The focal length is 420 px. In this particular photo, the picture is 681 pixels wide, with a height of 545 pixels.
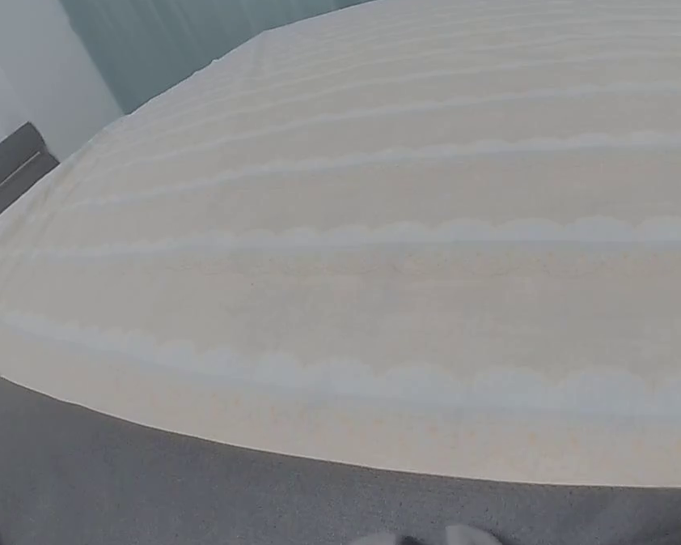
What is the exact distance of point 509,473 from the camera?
0.305 ft

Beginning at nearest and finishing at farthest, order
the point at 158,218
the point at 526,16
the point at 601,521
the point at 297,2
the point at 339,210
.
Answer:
the point at 601,521 < the point at 339,210 < the point at 158,218 < the point at 526,16 < the point at 297,2

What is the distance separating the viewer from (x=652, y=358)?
99 millimetres

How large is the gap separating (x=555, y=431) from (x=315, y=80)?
0.464 m

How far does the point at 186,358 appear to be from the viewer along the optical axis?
6.98 inches

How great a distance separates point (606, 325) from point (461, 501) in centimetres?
7.2

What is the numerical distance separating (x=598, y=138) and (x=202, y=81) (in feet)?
2.794

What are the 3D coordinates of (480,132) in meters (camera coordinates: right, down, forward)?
(0.082, -0.085, 0.237)

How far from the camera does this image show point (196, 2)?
1.601m

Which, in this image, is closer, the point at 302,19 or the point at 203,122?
the point at 203,122

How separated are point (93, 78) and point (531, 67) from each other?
8.012 ft

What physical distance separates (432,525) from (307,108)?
0.374 metres

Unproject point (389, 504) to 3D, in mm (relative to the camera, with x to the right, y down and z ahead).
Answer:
(11, 58, 96)

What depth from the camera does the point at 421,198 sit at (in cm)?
20.3

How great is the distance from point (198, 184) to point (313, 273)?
194 mm

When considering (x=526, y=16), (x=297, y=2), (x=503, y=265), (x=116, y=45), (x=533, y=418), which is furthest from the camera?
(x=116, y=45)

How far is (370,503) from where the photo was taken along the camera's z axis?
0.321 ft

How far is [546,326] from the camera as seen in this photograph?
0.401 ft

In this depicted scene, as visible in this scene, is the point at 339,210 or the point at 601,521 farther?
the point at 339,210

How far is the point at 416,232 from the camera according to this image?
0.601 ft

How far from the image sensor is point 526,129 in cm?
22.4

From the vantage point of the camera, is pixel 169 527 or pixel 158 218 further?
pixel 158 218

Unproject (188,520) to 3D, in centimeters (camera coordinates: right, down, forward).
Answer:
(-4.8, 7.3, 11.2)
